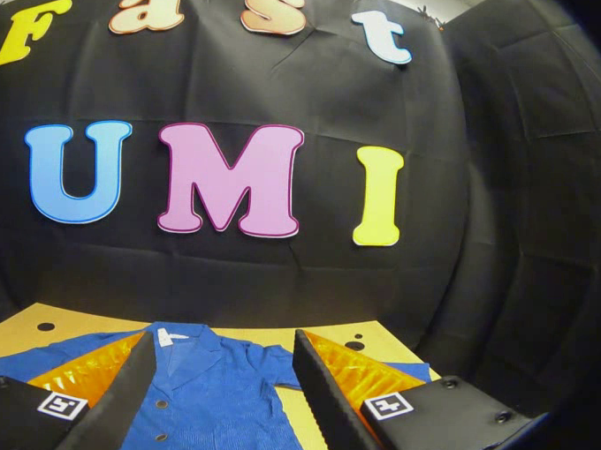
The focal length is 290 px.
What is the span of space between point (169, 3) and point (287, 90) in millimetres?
170

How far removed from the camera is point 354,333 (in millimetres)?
267

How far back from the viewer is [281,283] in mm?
247

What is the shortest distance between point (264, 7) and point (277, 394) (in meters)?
0.38

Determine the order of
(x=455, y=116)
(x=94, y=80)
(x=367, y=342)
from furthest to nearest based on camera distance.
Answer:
(x=455, y=116) → (x=367, y=342) → (x=94, y=80)

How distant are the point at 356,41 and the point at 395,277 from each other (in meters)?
0.29

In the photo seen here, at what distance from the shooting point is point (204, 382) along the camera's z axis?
0.474 feet

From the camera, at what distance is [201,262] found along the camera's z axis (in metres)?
0.22

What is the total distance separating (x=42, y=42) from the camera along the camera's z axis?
12.7cm

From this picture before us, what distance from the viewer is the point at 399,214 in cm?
28.4

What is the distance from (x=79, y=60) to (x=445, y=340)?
1.869ft

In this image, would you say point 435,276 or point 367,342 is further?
point 435,276

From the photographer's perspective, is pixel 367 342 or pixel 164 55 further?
pixel 367 342

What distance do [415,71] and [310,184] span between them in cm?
22.5

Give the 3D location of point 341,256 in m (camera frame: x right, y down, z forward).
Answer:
(0.040, 0.033, 0.265)

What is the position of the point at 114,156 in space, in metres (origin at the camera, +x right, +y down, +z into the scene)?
(-0.141, -0.061, 0.178)

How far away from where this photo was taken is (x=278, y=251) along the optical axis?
0.24m

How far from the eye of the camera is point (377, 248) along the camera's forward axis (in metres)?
0.28

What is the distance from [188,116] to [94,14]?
0.18 m

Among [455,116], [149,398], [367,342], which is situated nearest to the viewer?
[149,398]

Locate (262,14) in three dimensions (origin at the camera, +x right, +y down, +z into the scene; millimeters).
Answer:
(-18, -240, 211)

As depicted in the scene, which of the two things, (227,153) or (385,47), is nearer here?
(227,153)

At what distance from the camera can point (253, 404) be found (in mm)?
131
